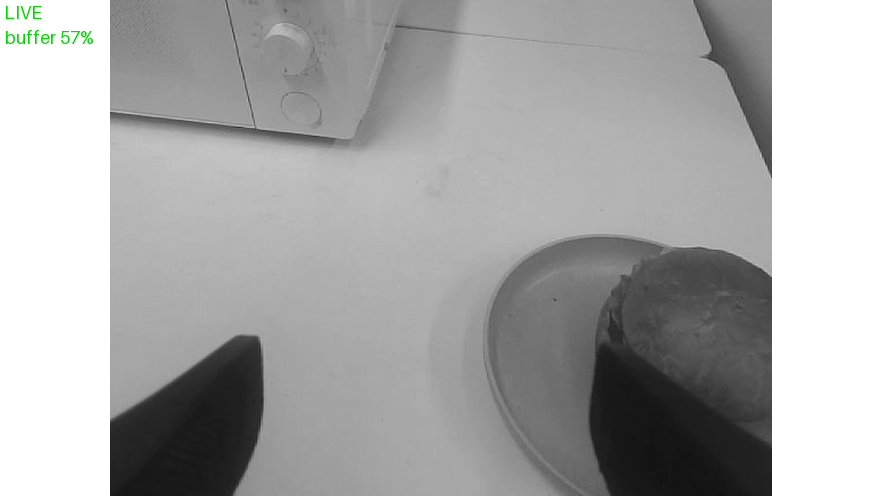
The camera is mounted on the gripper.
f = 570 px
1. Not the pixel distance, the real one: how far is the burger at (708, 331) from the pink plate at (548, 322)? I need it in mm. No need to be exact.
123 mm.
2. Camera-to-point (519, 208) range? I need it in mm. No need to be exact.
494 mm.
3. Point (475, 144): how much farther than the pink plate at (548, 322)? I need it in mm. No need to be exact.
139 mm.
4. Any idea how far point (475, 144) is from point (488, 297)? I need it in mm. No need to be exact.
181 mm.
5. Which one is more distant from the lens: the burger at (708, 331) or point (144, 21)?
Point (144, 21).
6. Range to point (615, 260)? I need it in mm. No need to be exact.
442 mm.
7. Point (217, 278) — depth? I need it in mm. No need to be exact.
431 mm.
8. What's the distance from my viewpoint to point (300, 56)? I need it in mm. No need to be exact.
445 mm.
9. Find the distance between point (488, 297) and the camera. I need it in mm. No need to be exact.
430 mm.
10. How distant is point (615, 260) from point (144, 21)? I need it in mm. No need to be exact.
419 mm.
